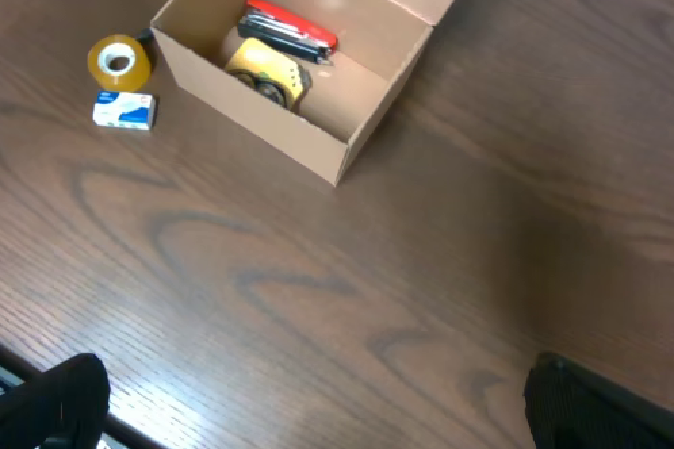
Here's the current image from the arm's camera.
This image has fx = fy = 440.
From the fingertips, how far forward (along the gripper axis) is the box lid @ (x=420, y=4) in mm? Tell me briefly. Looks like 342 millimetres.
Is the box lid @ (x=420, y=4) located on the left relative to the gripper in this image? No
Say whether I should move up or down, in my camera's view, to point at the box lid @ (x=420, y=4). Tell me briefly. Go up.
